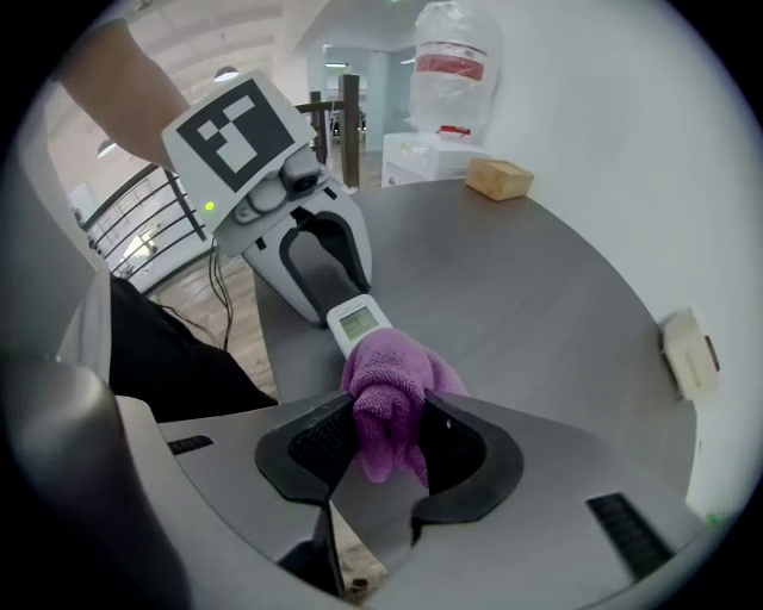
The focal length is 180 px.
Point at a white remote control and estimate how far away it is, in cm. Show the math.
Position in the image: (359, 316)
Edges: (334, 336), (379, 306)
Apparent size = √((379 - 334)² + (336 - 306)²) = 54 px
True size ≈ 4.9 cm
Depth = focal length · true size / apparent size = 180 · 4.9 / 54 = 16.3 cm
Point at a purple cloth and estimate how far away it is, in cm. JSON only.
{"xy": [390, 369], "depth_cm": 9.3}
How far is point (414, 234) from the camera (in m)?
0.278
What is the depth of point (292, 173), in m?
0.092
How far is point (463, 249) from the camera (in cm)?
26.3
